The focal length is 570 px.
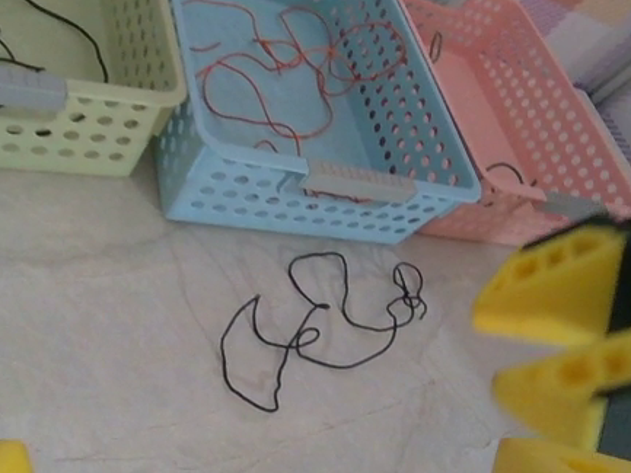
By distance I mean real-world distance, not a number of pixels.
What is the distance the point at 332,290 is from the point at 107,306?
6.15 inches

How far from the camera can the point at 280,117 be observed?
0.461 metres

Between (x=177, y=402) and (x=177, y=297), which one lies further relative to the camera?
(x=177, y=297)

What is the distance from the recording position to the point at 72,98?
27.0 centimetres

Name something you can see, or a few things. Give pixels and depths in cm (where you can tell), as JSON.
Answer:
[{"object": "loose black cable", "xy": [324, 325]}, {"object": "pink basket", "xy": [542, 136], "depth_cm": 61.2}, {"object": "blue basket", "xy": [280, 179], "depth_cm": 33.0}]

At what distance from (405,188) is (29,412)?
241 mm

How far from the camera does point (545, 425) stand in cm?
20.3

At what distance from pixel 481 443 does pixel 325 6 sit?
41.2 centimetres

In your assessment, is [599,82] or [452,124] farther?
[599,82]

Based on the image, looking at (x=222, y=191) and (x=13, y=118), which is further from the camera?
(x=222, y=191)

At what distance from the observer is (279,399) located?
326 millimetres

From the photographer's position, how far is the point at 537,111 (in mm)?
622

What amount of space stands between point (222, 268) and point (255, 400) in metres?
0.085

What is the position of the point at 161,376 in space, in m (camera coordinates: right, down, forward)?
(-0.082, 0.075, 0.296)

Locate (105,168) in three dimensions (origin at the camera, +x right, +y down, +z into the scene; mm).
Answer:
(-126, -41, 333)

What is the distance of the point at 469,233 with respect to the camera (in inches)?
19.44

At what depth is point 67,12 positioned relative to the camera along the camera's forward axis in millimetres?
399

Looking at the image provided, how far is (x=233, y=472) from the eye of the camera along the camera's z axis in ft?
0.948
